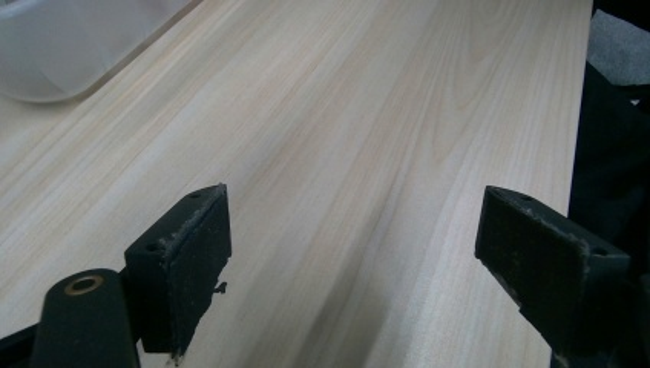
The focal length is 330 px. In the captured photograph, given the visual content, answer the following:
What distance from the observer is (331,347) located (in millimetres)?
123

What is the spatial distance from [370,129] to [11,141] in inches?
6.16

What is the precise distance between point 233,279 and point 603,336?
110mm

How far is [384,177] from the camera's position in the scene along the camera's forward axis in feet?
0.519

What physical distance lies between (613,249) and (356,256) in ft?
0.290

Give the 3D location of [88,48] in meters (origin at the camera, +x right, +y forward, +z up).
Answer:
(-0.095, 0.133, 0.055)

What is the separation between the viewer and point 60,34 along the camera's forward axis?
0.393 ft

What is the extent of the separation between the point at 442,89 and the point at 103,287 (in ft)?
0.600

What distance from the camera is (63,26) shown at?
11.9cm

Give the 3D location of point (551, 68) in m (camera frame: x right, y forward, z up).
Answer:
(0.145, 0.212, 0.075)

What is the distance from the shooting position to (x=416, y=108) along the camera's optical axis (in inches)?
7.08

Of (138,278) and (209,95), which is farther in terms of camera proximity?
(209,95)

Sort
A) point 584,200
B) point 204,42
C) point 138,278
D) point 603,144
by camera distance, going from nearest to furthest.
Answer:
point 138,278 < point 204,42 < point 584,200 < point 603,144

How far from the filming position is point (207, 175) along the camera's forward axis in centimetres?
14.4

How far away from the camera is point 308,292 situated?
0.130 m

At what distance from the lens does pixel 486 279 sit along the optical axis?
14.3 centimetres

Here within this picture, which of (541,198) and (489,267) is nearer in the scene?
(489,267)

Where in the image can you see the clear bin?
(69, 46)
